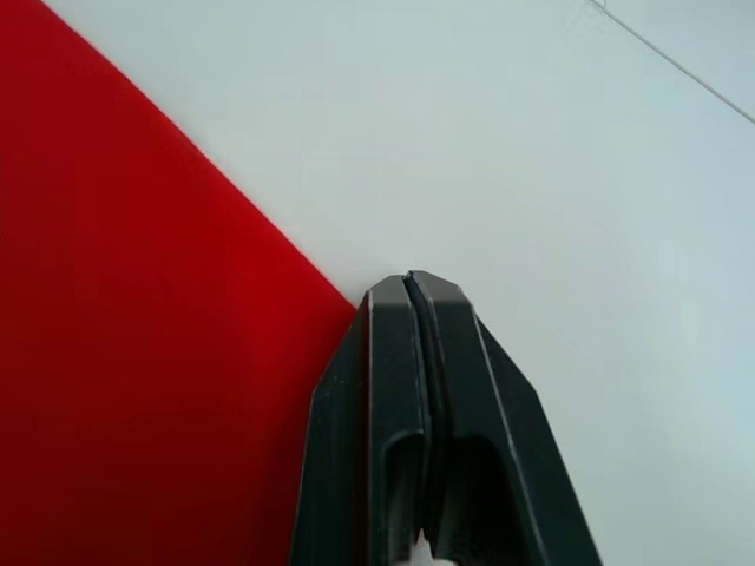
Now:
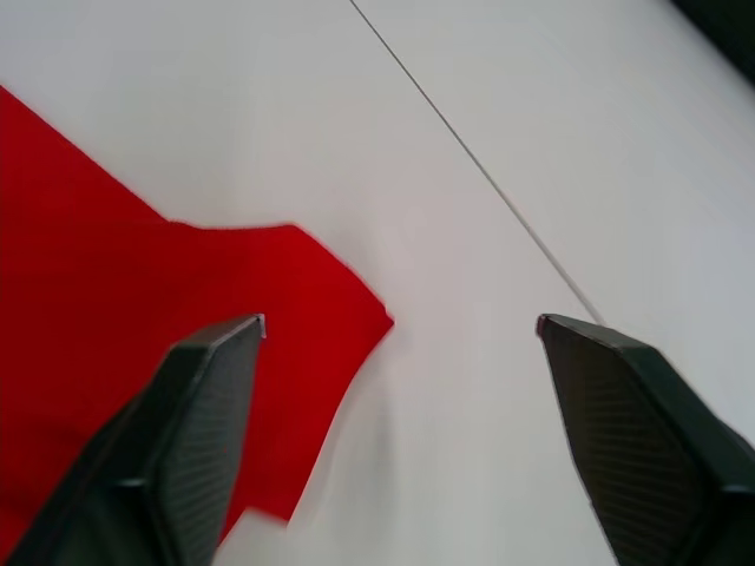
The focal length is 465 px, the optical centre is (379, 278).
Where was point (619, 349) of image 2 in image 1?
on the gripper
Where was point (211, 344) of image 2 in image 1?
on the gripper
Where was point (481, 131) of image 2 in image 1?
out of view
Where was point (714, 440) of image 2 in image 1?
on the gripper
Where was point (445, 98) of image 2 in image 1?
out of view
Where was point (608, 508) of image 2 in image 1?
on the gripper
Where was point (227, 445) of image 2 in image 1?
on the gripper
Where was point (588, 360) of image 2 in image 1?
on the gripper
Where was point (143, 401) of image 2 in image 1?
on the gripper
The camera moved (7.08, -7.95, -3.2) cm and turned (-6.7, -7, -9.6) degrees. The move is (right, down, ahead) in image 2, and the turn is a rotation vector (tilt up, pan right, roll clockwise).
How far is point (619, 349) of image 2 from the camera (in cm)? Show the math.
In image 1: it moves with the camera, so can't triangulate
Depth: about 7.1 cm
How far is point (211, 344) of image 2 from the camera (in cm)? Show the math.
In image 1: it moves with the camera, so can't triangulate
Depth: about 7.3 cm
